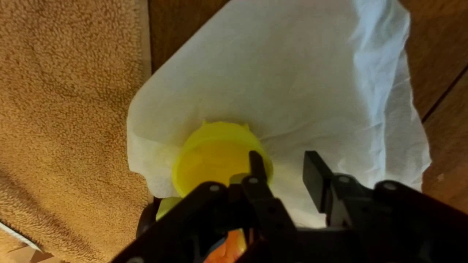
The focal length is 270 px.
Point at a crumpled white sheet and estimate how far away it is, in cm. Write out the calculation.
Pixel: (285, 80)
Endpoints: (128, 113), (418, 113)
Size in the image = 418 − 128 = 290 px
True size ≈ 17.9 cm
Depth = focal length × true size ÷ size in the image = 270 × 17.9 ÷ 290 = 16.7 cm
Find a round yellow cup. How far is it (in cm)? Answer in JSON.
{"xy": [210, 161], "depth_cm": 16.8}
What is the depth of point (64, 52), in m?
0.154
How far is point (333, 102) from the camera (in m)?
0.160
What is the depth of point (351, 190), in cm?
11.9
